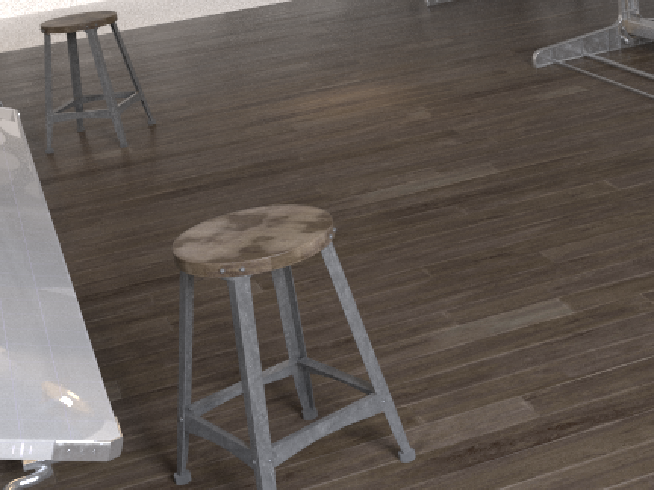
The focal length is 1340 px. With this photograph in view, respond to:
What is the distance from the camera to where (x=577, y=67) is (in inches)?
225

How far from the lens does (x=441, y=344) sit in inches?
128

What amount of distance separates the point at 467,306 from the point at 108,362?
3.00 feet

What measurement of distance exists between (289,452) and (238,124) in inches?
126

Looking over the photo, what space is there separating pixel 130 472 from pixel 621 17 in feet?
12.2

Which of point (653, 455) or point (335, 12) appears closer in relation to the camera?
point (653, 455)

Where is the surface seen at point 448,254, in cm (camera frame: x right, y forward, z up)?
(35, 382, -3)

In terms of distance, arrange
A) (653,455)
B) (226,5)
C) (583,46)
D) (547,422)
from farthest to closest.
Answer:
1. (226,5)
2. (583,46)
3. (547,422)
4. (653,455)

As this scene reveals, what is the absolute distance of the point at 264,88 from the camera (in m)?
6.23

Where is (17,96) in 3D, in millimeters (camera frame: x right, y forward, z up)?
(-1550, 6897, 757)

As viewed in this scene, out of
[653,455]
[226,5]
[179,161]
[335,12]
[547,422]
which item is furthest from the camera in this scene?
[226,5]

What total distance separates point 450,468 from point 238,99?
3.63 m

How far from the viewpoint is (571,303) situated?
3357 millimetres

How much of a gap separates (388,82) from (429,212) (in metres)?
1.90

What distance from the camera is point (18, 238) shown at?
94.5 inches

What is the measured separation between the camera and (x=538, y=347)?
3.16 m

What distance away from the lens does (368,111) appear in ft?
18.1

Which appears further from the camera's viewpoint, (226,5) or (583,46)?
(226,5)

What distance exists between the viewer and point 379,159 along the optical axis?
485 cm

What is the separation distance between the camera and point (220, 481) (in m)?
2.82

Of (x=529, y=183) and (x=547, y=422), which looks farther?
(x=529, y=183)

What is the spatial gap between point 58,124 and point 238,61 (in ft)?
3.81

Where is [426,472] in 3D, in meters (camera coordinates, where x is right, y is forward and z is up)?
(0.20, 2.71, -0.45)
